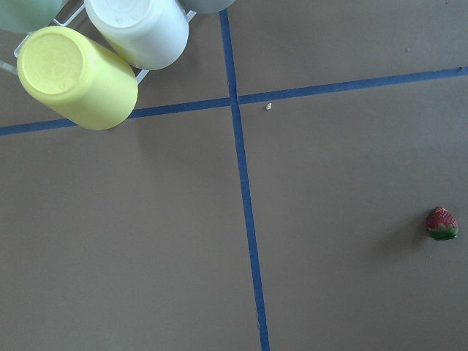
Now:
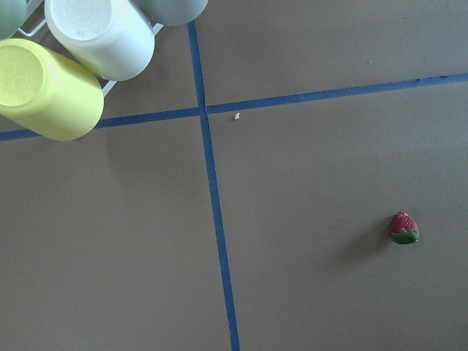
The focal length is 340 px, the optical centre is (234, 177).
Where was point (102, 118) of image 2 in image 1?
[135, 108]
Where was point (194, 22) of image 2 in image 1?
[227, 10]
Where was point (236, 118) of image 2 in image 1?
[268, 108]
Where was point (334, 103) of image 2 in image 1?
[370, 93]
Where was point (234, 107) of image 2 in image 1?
[266, 97]
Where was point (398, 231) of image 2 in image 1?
[435, 226]
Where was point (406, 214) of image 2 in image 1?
[444, 209]
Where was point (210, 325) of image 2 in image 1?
[239, 317]
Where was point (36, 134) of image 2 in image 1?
[72, 124]
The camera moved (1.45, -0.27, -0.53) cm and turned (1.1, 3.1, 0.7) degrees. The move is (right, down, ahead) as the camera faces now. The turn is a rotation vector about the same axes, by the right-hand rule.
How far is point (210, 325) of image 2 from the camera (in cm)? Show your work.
In image 1: (239, 317)
Lens distortion: small
Corrected for the turn = (239, 317) rotated by (-1.1, -3.1, -0.7) degrees = (222, 325)
Shift in x = 222 - 210 = 12 px
Pixels from centre = 222 - 234 = -12 px
Depth = (focal length × move right - pixels from centre × move ahead) / shift = (340 × 1.45 - (-12) × (-0.53)) / 12 = (493 - 6.36) / 12 = 486.64 / 12 = 40.6 cm
